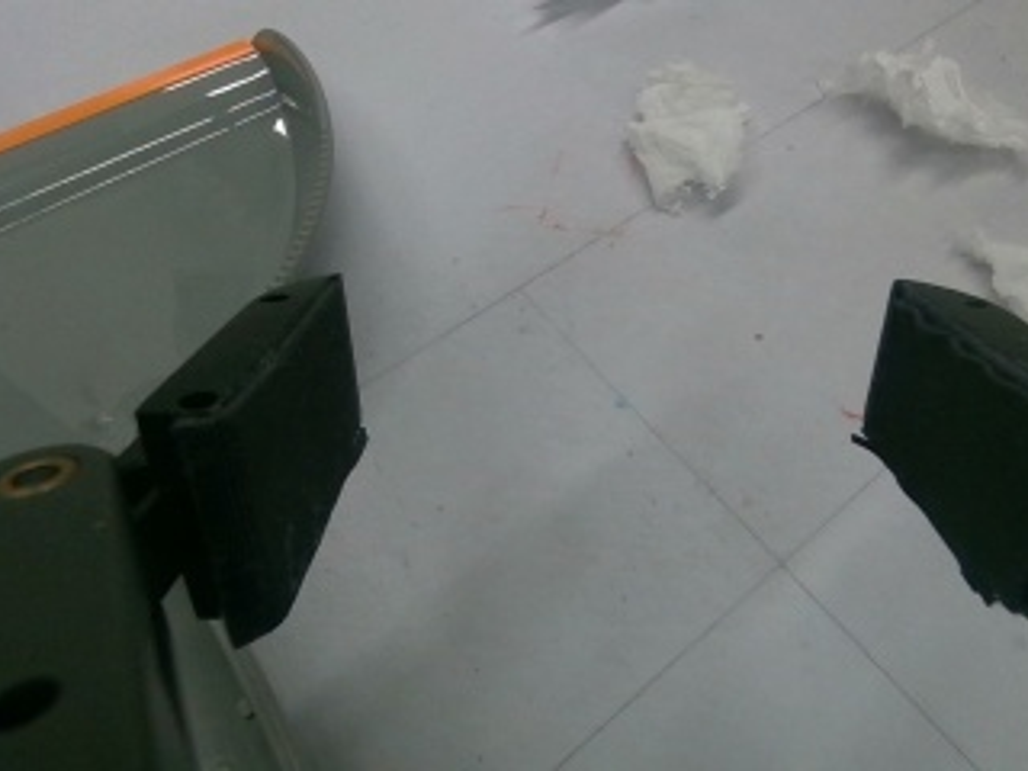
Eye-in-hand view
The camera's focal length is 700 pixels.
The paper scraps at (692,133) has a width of 3.5 centimeters.
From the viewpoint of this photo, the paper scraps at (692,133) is 20.2 centimeters away.
